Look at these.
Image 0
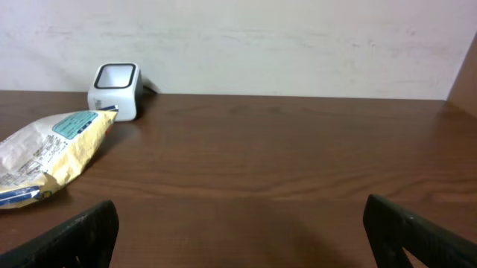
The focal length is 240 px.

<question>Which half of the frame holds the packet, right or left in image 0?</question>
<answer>Left.</answer>
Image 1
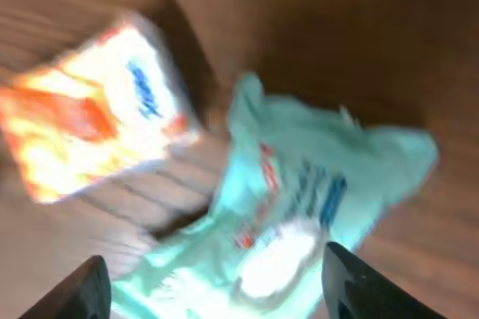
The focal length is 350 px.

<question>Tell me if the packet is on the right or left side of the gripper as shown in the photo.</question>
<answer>Left.</answer>
